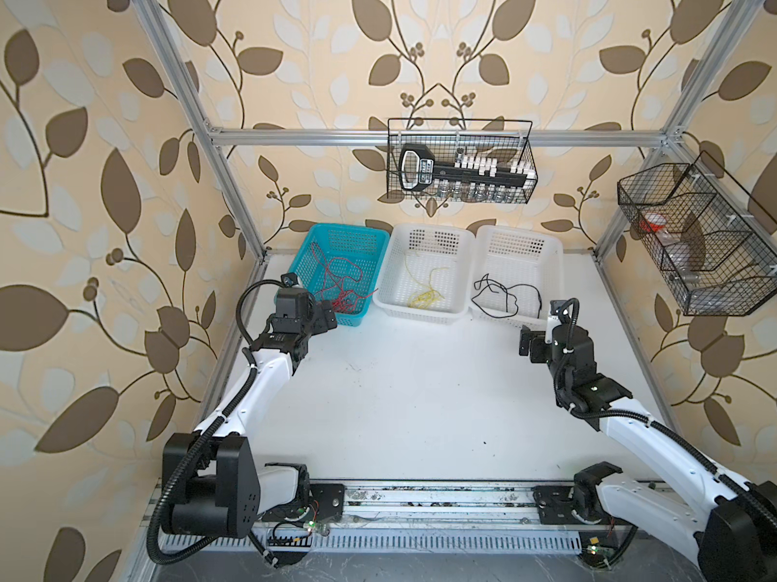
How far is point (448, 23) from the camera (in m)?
0.76
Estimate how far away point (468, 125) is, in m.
0.92
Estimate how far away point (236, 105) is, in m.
0.89
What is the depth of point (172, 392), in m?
0.83
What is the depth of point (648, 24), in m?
0.76
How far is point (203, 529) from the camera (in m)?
0.41
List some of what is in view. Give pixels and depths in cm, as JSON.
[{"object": "yellow wires", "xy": [429, 297], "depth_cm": 108.4}, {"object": "black wires", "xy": [507, 288], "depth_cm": 110.3}, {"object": "back black wire basket", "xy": [454, 159], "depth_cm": 82.0}, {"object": "side black wire basket", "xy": [719, 256], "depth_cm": 73.7}, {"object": "black tool with vials", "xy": [472, 177], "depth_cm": 83.8}, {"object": "red capped item", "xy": [651, 222], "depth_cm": 82.0}]
